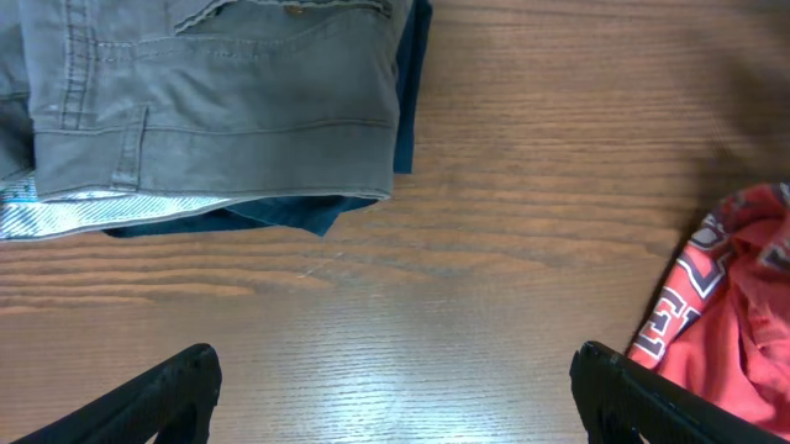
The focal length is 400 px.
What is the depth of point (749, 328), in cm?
27.5
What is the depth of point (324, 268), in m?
0.30
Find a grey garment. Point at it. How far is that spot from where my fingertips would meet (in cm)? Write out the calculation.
Where the fingertips would meet: at (394, 364), depth ≈ 9.5 cm
Grey garment: at (206, 98), depth ≈ 21.2 cm
Ahead = object depth - fingertip depth = 21.2 - 9.5 = 11.7 cm
Right of the fingertips ≈ -10.1 cm
Down from the fingertips ≈ -10.0 cm
Straight-line distance = √(ahead² + right² + down²) = √(11.7² + (-10.1)² + (-10.0)²) = 18.4 cm
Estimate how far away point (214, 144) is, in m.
0.21
